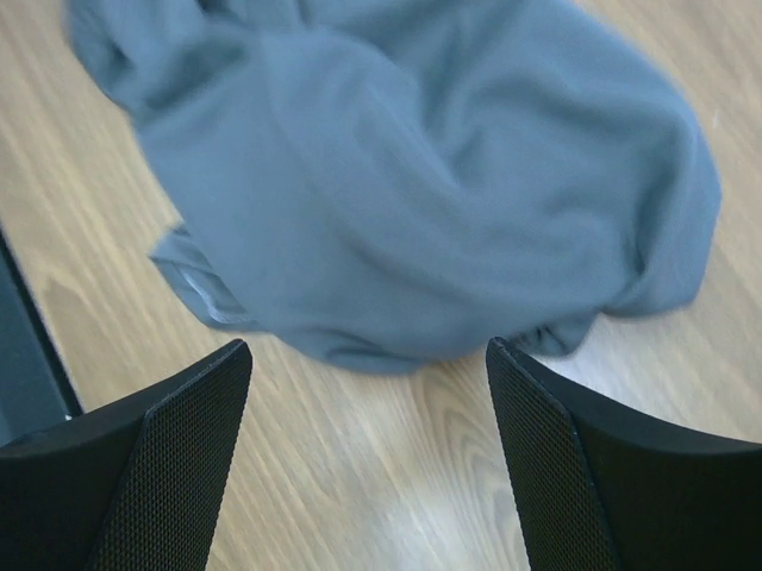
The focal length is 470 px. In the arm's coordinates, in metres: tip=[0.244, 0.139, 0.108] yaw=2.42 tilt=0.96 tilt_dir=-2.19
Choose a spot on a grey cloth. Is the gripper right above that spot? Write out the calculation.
Grey cloth: pixel (406, 181)
Spot straight below the gripper: (392, 342)
Gap right in the image ≈ 0.010 m
Gap up in the image ≈ 0.067 m
Image right, in the arm's axes = (cos(yaw), sin(yaw)) = (cos(2.42), sin(2.42)) = (-0.751, 0.661)
Image up, in the arm's axes = (-sin(yaw), cos(yaw)) = (-0.661, -0.751)
Move = gap right × image right + gap up × image up = 0.010 × (-0.751, 0.661) + 0.067 × (-0.661, -0.751) = (-0.052, -0.044) m
New position = tip + move = (0.244, 0.139) + (-0.052, -0.044) = (0.192, 0.095) m
Distance to move = √((-0.052)² + (-0.044)²) = 0.068 m
Lined up (within 0.02 m)? 0.068 ≥ 0.02, so no
